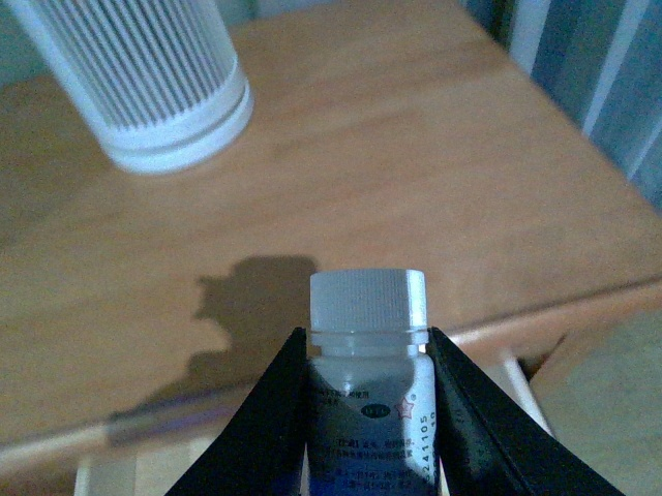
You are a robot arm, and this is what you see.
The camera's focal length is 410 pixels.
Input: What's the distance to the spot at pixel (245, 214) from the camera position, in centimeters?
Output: Approx. 27 centimeters
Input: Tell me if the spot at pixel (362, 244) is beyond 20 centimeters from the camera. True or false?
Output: True
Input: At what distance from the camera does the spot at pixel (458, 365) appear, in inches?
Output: Approx. 3 inches
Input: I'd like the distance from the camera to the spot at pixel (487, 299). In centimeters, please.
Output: Approx. 21 centimeters
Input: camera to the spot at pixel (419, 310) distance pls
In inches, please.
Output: Approx. 4 inches
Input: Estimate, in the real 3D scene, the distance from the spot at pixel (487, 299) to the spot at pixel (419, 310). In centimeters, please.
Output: Approx. 14 centimeters
